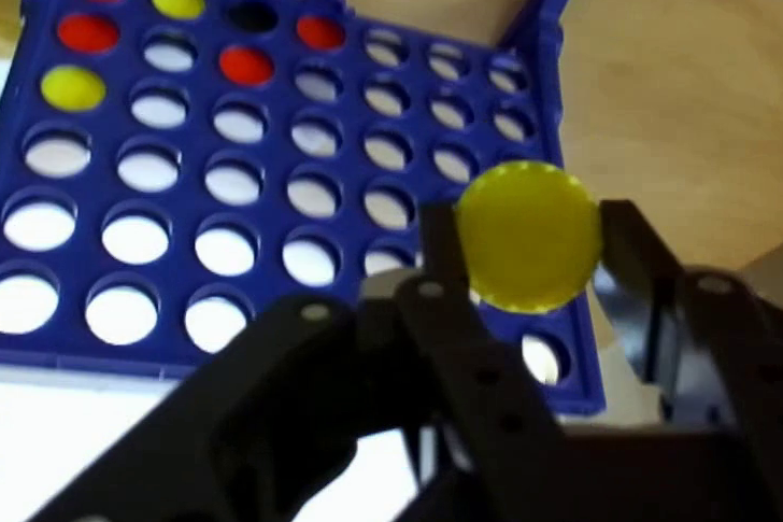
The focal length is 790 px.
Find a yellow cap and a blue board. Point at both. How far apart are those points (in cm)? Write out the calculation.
Yellow cap: pixel (525, 209), depth: about 16.2 cm
Blue board: pixel (238, 123), depth: about 34.3 cm
Difference across the image: about 9.7 cm
Depth difference = 34.3 - 16.2 = 18.1 cm
Total distance = sqrt(difference across the image^2 + depth difference^2) = sqrt(9.7^2 + 18.1^2) = 20.5 cm
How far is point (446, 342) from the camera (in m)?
0.10
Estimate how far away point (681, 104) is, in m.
0.54
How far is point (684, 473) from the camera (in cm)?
8.9
